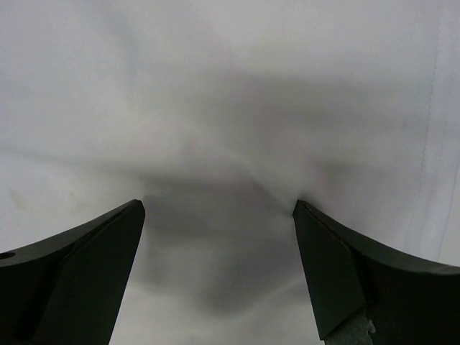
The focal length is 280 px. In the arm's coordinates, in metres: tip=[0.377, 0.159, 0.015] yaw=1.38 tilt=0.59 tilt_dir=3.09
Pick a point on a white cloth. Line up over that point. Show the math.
White cloth: pixel (214, 111)
Going straight down, the gripper lands at: (219, 205)
Gap right in the picture ≈ -0.001 m
Gap up in the picture ≈ 0.050 m
Picture right, in the arm's axes = (cos(yaw), sin(yaw)) = (cos(1.38), sin(1.38)) = (0.190, 0.982)
Picture up, in the arm's axes = (-sin(yaw), cos(yaw)) = (-0.982, 0.190)
Move = gap right × picture right + gap up × picture up = -0.001 × (0.190, 0.982) + 0.050 × (-0.982, 0.190) = (-0.049, 0.009) m
New position = tip + move = (0.377, 0.159) + (-0.049, 0.009) = (0.328, 0.168) m
Distance to move = √((-0.049)² + 0.009²) = 0.050 m
Lined up before the move (within 0.02 m)? 0.050 ≥ 0.02, so no
